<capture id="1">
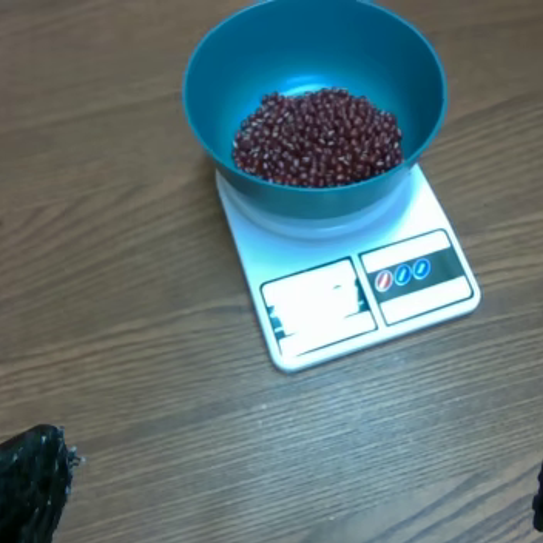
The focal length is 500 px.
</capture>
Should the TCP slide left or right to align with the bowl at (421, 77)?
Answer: right
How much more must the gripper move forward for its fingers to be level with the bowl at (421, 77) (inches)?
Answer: 11.8 in
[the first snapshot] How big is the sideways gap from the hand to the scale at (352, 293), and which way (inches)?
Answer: right: 1.1 in
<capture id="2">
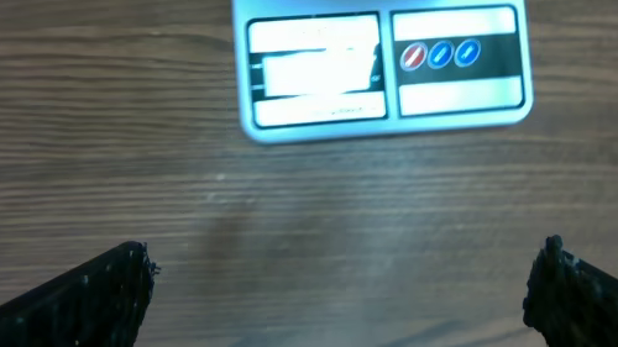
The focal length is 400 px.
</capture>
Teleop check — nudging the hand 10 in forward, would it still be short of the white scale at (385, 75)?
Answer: no
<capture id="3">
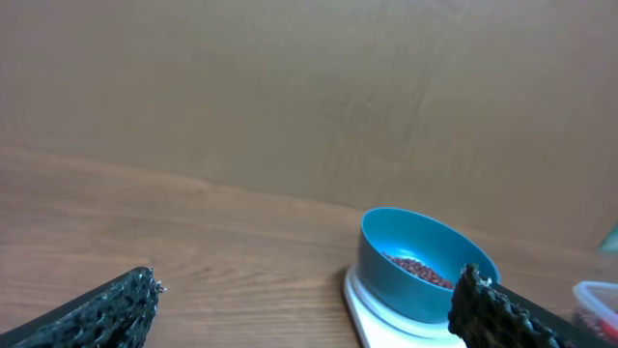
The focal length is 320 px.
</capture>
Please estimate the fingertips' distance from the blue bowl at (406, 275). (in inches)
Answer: 9.9 in
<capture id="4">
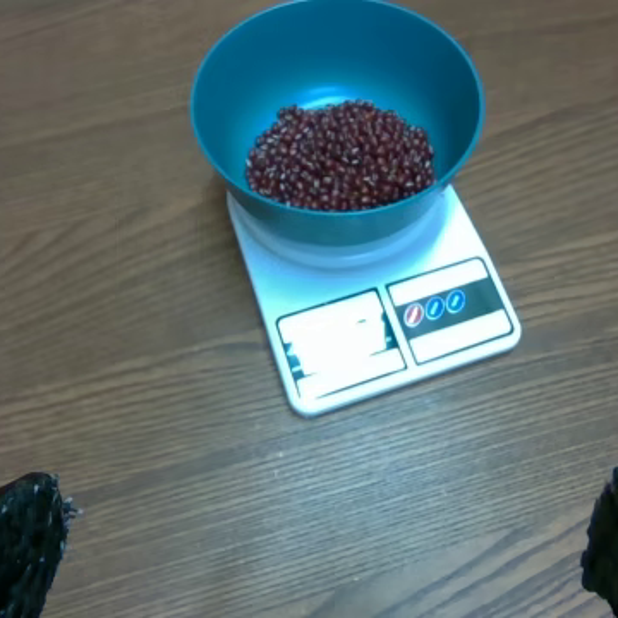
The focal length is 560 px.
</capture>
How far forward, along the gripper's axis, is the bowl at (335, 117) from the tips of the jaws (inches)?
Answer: 13.1 in
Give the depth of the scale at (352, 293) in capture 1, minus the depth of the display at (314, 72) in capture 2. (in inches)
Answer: 5.7 in
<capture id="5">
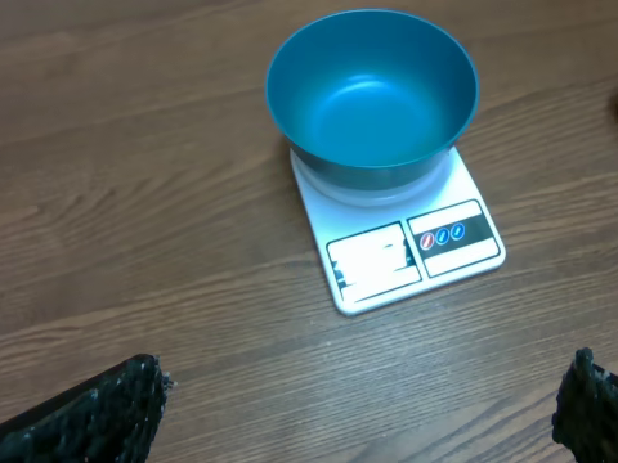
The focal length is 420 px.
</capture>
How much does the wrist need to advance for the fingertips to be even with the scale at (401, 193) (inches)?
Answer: 10.3 in
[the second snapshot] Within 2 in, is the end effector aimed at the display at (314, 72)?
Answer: yes
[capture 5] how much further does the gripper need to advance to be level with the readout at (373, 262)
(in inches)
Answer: 9.2 in
